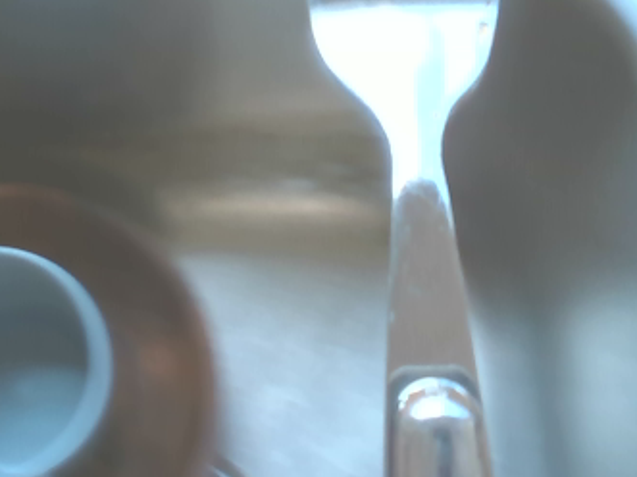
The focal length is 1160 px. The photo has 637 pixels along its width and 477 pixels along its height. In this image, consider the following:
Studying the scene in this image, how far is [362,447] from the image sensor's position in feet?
1.65

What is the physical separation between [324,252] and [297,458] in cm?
9.3

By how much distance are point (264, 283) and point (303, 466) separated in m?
0.08

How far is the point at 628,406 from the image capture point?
402mm

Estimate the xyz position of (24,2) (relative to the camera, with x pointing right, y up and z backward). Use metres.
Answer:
(-0.109, 0.088, -0.428)

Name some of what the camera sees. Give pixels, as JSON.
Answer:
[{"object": "fork", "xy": [430, 281]}]

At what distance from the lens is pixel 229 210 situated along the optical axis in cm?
53.1

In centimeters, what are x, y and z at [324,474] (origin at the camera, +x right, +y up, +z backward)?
(0.2, -10.0, -49.7)

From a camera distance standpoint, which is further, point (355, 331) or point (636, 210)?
point (355, 331)

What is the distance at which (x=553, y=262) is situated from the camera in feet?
1.54

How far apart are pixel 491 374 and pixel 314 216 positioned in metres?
0.10

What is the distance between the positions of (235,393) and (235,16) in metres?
0.16

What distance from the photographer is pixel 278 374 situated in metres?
0.51

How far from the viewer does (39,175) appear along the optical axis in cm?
53.1

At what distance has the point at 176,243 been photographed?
52.5 cm

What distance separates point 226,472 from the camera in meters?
0.49
